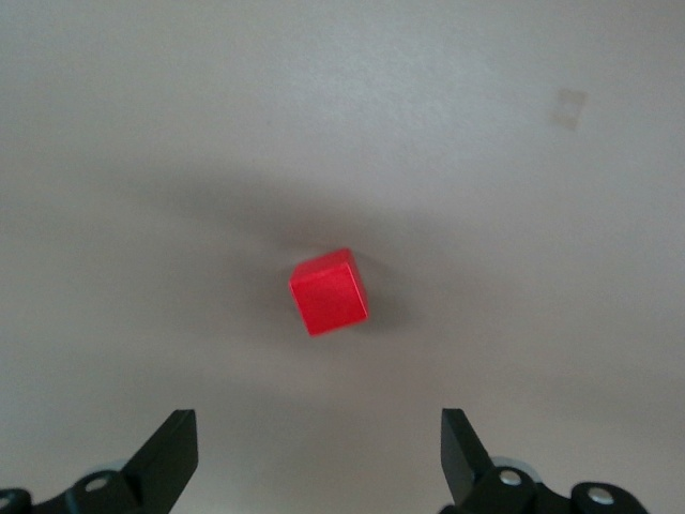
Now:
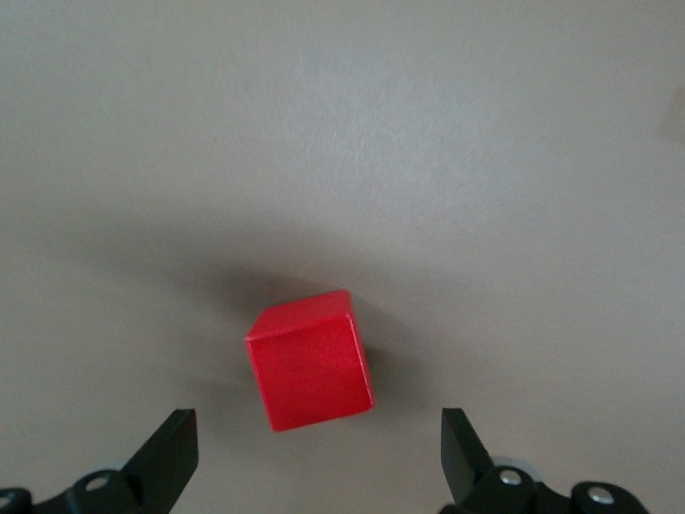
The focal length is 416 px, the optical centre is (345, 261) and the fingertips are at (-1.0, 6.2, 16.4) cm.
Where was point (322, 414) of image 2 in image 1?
[337, 325]
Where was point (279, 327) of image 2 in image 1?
[309, 274]
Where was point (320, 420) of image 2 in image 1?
[336, 327]
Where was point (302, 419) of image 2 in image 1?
[326, 328]
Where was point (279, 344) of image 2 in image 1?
[310, 284]
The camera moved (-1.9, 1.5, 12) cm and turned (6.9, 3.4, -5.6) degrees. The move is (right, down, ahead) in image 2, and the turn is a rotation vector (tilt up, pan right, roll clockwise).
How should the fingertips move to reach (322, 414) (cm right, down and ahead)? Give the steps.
In image 1: (337, 325)
Lens distortion: small
With the camera's turn undone = (337, 325) rotated by (-6.9, -3.4, 5.6) degrees = (303, 375)
Shift in y = 375 - 414 = -39 px
Pixels from centre = 375 - 261 = 114 px
Depth = (focal length · move down - pixels from centre · move ahead) / shift = (416 · 1.5 - 114 · 12) / (-39) = (624 - 1368) / (-39) = -744 / (-39) = 19.1 cm
Right of the camera = (x - centre x) · depth / focal length = (322 - 345) · 19.1 / 416 = -1.1 cm
Down from the camera = (y - centre y) · depth / focal length = (414 - 261) · 19.1 / 416 = 7.0 cm
Offset = (right, down, depth) - fingertips = (-1.1, 7.0, 19.1) - (-1.0, 6.2, 16.4) = (-0.1, 0.8, 2.7) cm
Between the fingers? no
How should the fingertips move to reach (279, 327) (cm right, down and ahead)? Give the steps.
In image 1: (309, 274)
Lens distortion: small
With the camera's turn undone = (309, 274) rotated by (-6.9, -3.4, 5.6) degrees = (280, 320)
Shift in y = 320 - 327 = -7 px, too small to triangulate
Estimated depth ≈ 18.4 cm
Right of the camera = (x - centre x) · depth / focal length = (279 - 345) · 18.4 / 416 = -2.9 cm
Down from the camera = (y - centre y) · depth / focal length = (327 - 261) · 18.4 / 416 = 2.9 cm
Offset = (right, down, depth) - fingertips = (-2.9, 2.9, 18.4) - (-1.0, 6.2, 16.4) = (-1.9, -3.3, 2.0) cm
Between the fingers? no
